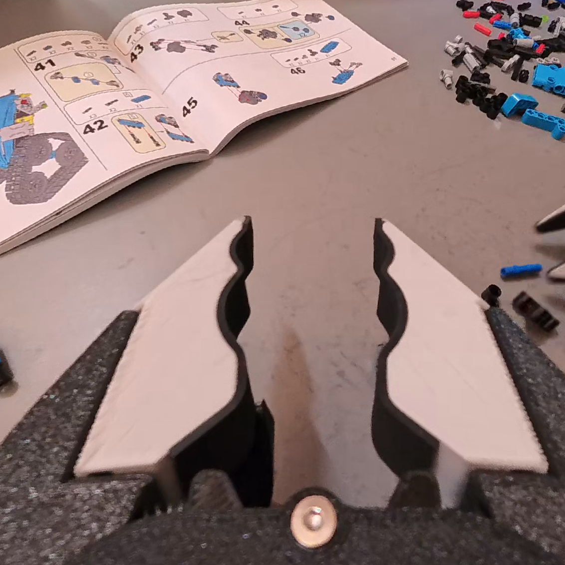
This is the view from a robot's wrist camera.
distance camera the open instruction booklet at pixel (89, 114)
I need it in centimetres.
Approx. 22.7 centimetres
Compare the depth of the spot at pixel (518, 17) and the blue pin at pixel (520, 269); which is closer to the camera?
The blue pin at pixel (520, 269)
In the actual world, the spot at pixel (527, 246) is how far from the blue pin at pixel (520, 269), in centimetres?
Approx. 2.5 centimetres
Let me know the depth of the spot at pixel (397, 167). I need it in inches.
Approx. 9.8 inches
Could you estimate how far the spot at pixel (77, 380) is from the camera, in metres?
Approx. 0.080 metres
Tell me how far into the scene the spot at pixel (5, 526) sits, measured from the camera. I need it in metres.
Approx. 0.060 metres
